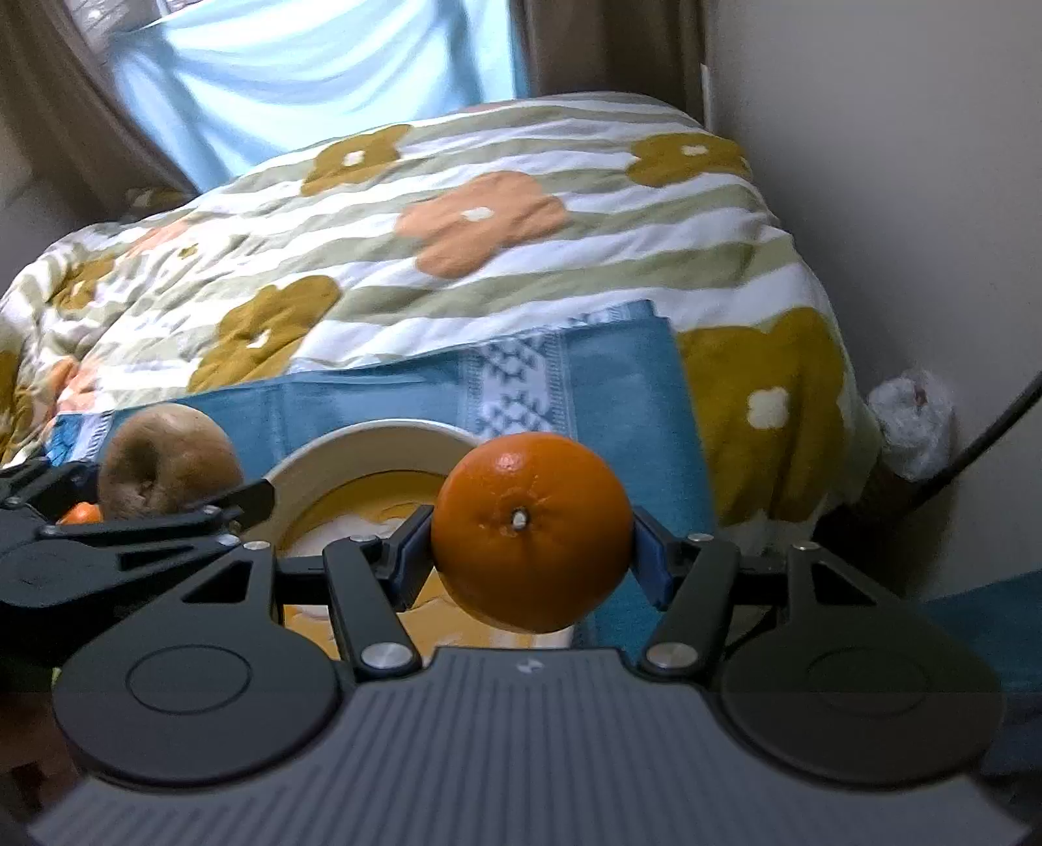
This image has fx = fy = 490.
What's the depth to the pale blue curtain located at (313, 85)? 46.0 in
In this image, is the orange located at (531, 534) narrower than 1 in? Write 1 for yes and 0 for no. 0
Which is more close to camera, the orange located at (531, 534) or the cream bowl located at (365, 436)? The orange
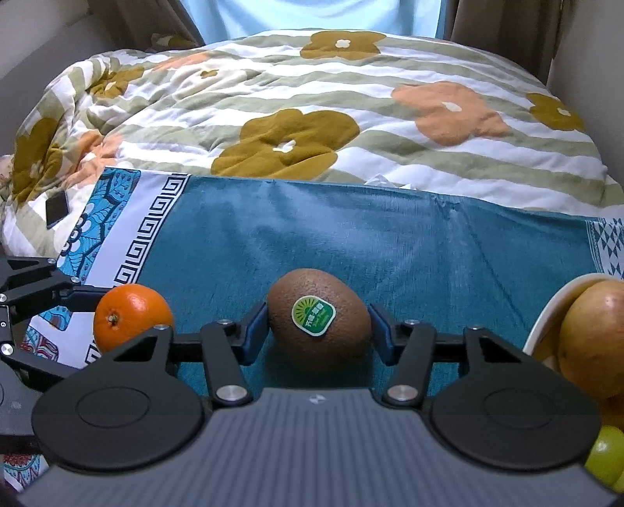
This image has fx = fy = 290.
What's the depth to the white bowl located at (546, 316)? 4.9 in
In this image, is the brown kiwi located at (319, 317) narrower than 3.3 in? Write 1 for yes and 0 for no. 1
Which is more close to camera, the teal towel located at (351, 234) or the brown kiwi located at (319, 317)? The brown kiwi
